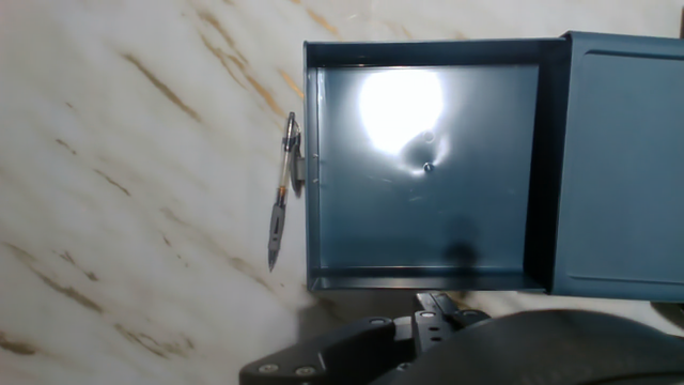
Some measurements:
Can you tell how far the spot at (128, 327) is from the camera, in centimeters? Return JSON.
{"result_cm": 44.4}
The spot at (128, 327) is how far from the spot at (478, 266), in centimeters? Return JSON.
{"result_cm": 32.4}
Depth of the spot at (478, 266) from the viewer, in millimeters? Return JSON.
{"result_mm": 443}
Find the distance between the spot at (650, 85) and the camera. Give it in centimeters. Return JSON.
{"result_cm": 36.2}
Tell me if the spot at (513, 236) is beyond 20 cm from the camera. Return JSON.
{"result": true}
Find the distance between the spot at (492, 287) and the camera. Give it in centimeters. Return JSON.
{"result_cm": 39.4}
